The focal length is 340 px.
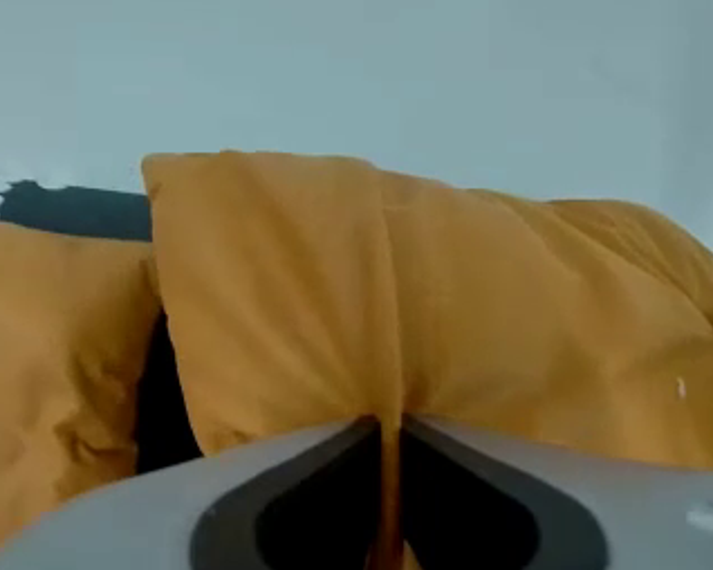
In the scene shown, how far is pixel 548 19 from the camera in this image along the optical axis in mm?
277

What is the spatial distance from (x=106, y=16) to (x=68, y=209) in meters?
0.207

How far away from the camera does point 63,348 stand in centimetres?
22.4

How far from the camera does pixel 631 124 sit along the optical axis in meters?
0.367

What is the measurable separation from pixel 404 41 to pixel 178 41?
22.8 centimetres

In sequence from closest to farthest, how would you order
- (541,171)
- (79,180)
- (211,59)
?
(211,59)
(79,180)
(541,171)

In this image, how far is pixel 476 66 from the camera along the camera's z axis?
0.311m

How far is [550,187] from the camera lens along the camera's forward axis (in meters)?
0.420

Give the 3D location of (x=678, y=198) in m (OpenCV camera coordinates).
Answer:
(0.599, -0.149, 0.466)

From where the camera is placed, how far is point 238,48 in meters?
0.276

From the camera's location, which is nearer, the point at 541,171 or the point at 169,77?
the point at 169,77

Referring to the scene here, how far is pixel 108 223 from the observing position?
322 mm

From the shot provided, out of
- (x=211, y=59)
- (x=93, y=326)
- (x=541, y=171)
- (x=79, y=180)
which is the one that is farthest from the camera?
(x=541, y=171)

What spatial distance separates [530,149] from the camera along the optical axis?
38.1cm

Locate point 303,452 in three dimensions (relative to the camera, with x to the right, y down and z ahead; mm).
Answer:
(-15, 46, 89)

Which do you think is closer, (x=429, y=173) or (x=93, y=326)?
(x=93, y=326)

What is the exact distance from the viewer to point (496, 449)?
85 millimetres

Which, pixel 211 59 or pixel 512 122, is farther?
pixel 512 122

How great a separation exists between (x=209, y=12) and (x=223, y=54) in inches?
1.73

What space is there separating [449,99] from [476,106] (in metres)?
0.035

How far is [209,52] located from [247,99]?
0.061 meters

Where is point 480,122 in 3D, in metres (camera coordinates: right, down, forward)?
(0.146, -0.190, 0.353)

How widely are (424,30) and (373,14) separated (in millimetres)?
56
